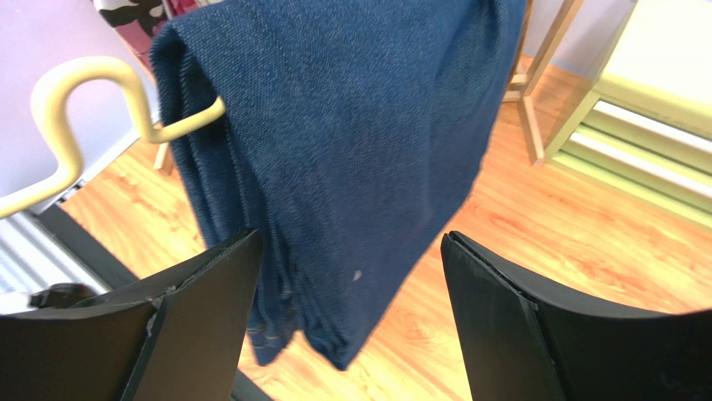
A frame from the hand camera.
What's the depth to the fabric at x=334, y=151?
5.0in
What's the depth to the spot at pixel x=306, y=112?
4.5in
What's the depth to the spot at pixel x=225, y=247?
4.9in
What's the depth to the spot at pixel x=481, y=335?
4.0in
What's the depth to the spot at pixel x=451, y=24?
6.3in
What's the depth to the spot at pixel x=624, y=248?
19.3in
